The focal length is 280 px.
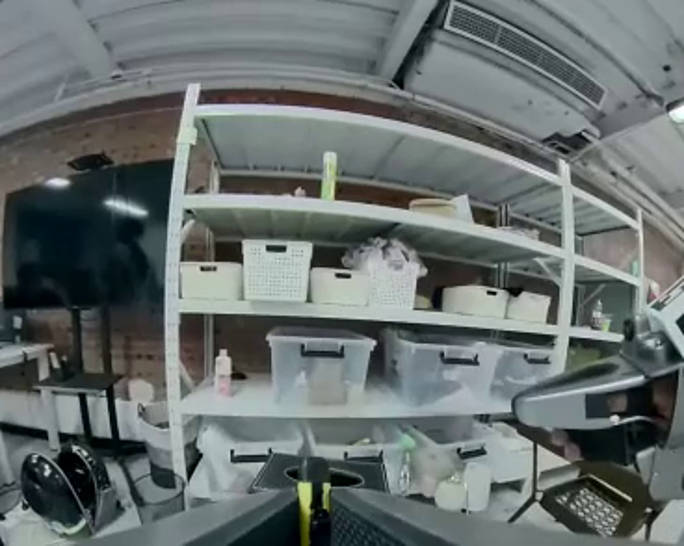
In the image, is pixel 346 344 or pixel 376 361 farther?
pixel 376 361

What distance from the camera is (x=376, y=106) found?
2.014 m

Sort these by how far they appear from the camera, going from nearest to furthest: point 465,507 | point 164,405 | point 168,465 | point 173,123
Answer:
point 465,507 → point 168,465 → point 164,405 → point 173,123

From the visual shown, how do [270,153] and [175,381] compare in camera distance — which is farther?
[270,153]

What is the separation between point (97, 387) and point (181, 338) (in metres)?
0.588

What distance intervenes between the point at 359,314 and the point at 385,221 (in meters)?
0.415

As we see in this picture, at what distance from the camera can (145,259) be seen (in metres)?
1.141

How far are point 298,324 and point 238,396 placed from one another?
0.679 metres

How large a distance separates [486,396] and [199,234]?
1.799 meters

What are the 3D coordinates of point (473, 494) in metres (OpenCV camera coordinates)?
(0.602, 0.908, 0.904)

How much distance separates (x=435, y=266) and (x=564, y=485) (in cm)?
145.8

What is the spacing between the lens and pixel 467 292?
136.1 centimetres

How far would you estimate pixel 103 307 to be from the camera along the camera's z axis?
1089 mm

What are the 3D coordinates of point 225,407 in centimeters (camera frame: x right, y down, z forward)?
(-46.5, 52.0, 96.1)

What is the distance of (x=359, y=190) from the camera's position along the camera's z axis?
1.882 m

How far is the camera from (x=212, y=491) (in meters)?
0.848

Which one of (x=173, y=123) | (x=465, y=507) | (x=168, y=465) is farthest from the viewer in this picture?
(x=173, y=123)

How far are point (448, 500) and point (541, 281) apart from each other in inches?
75.50

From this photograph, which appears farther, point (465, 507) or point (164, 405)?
point (164, 405)

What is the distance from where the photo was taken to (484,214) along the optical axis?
80.98 inches

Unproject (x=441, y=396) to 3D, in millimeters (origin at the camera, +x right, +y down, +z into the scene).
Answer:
(439, 508, 1091)

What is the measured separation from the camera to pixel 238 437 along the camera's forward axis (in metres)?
1.030

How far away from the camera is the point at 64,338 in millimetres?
1328
